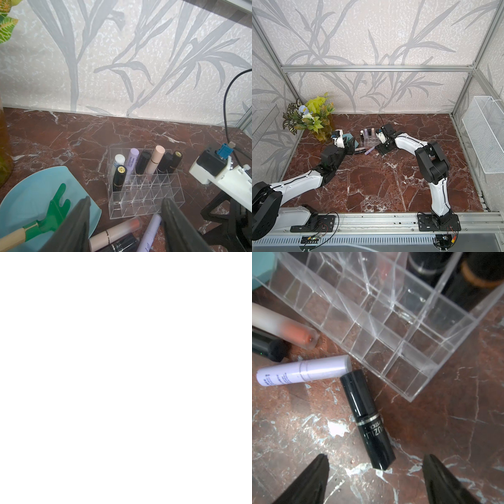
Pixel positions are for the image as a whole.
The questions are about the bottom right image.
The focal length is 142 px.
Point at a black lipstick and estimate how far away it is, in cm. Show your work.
Location: (366, 413)
Edges: (356, 425), (380, 416)
Size in the image = √((380 − 356)² + (425 − 416)²) = 26 px
True size ≈ 2.0 cm
Distance = focal length × true size / size in the image = 142 × 2.0 / 26 = 10.9 cm
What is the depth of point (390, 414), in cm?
12.6
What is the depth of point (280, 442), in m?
0.138
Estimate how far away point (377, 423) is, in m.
0.110
